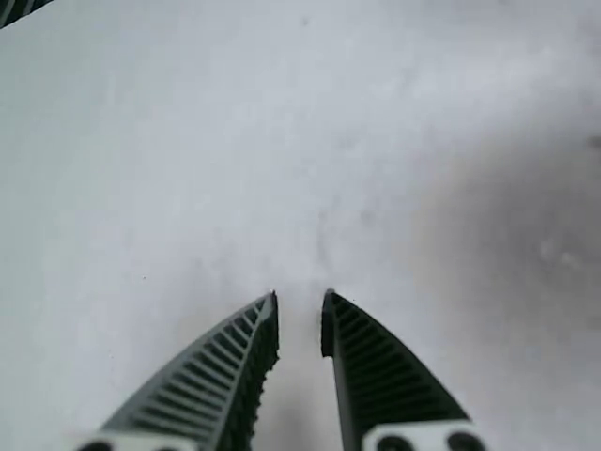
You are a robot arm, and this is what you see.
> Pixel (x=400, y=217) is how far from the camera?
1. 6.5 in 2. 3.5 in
1.
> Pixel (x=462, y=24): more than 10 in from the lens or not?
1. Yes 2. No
2.
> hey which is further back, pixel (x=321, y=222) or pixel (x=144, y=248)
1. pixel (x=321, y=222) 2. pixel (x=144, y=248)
2.
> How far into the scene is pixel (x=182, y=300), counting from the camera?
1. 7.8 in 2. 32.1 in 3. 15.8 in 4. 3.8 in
1.
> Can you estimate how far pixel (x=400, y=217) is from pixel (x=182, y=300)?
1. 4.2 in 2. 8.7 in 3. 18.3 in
1.
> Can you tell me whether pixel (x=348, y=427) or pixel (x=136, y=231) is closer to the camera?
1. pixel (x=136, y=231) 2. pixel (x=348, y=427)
2.
